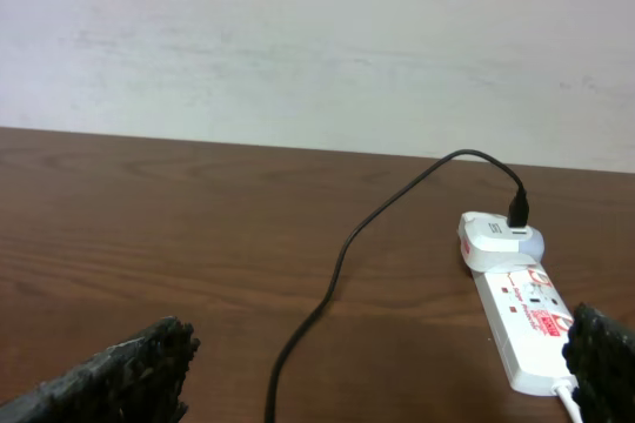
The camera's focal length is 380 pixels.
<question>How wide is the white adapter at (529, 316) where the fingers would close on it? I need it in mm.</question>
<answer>My estimate is 60 mm.</answer>
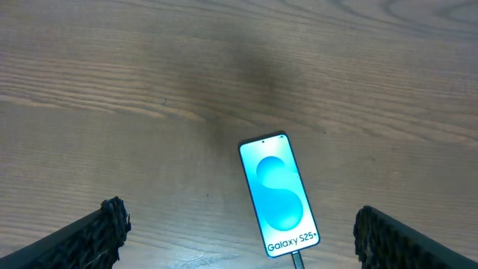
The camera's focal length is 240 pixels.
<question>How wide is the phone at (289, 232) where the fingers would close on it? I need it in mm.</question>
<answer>My estimate is 74 mm.</answer>
